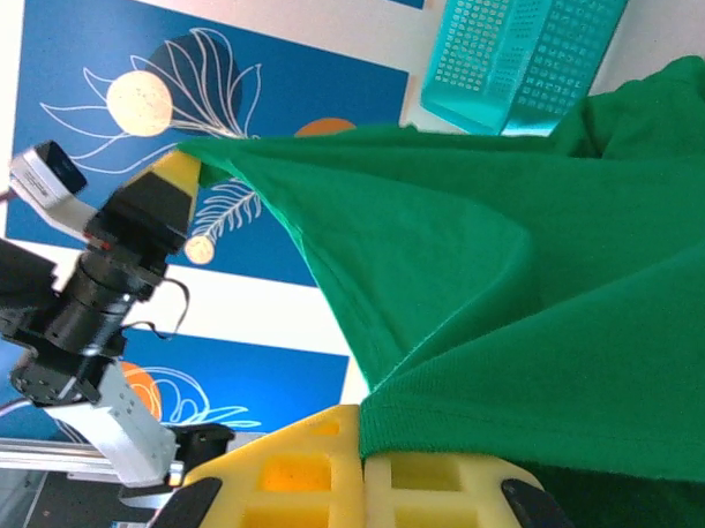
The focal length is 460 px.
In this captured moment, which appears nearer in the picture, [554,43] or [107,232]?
[107,232]

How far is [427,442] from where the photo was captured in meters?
0.073

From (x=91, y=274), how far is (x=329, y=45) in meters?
0.585

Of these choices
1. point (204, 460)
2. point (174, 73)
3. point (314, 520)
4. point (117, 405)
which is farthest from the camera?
point (174, 73)

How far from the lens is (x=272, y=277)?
2.705 ft

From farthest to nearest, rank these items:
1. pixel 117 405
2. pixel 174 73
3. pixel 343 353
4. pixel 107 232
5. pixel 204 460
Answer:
pixel 343 353, pixel 174 73, pixel 204 460, pixel 117 405, pixel 107 232

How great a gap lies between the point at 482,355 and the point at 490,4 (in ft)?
2.604

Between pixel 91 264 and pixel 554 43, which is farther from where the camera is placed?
pixel 554 43

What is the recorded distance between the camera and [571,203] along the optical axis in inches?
10.88

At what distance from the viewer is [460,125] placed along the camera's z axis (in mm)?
623

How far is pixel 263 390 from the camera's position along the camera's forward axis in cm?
86.4

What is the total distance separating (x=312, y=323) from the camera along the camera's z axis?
0.854m

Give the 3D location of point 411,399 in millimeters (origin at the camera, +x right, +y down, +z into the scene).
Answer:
(11, 25, 83)

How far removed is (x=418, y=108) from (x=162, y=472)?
691 mm

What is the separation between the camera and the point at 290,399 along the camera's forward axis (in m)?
0.877

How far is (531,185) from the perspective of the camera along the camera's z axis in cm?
29.0

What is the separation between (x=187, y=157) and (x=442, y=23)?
57.2 cm

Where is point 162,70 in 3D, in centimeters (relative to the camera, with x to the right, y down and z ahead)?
(-30.9, -31.3, 73.2)

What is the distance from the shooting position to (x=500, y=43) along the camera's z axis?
744 millimetres

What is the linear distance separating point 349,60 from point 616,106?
1.620 ft

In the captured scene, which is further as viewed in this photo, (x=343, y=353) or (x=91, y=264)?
(x=343, y=353)

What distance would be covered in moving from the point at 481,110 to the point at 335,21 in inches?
11.76

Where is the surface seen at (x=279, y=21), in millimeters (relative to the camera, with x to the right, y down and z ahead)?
(-121, -404, 750)
